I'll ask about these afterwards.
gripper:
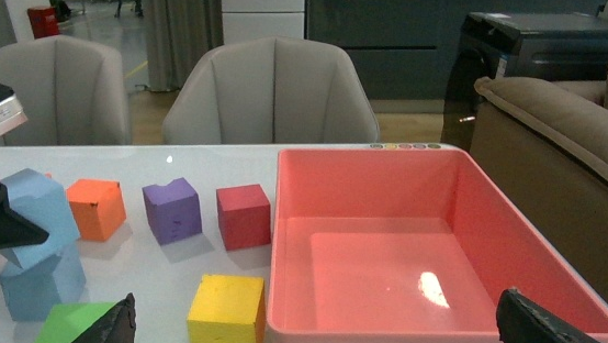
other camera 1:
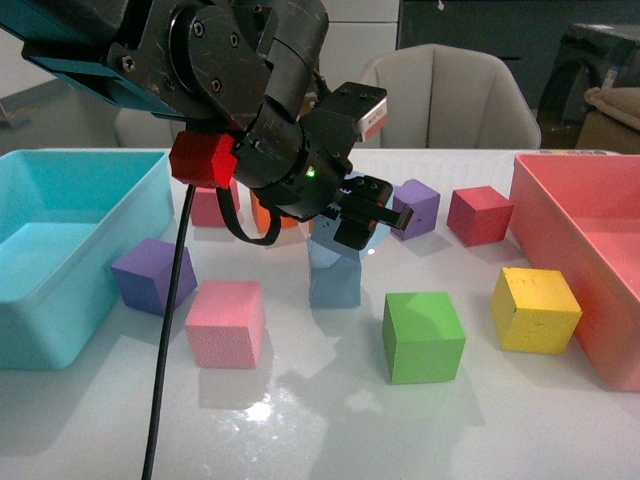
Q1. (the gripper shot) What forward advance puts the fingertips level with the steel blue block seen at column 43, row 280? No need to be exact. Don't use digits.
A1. Twenty-six centimetres

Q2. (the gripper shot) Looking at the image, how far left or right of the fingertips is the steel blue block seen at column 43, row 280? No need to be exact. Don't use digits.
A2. Left by twenty-three centimetres

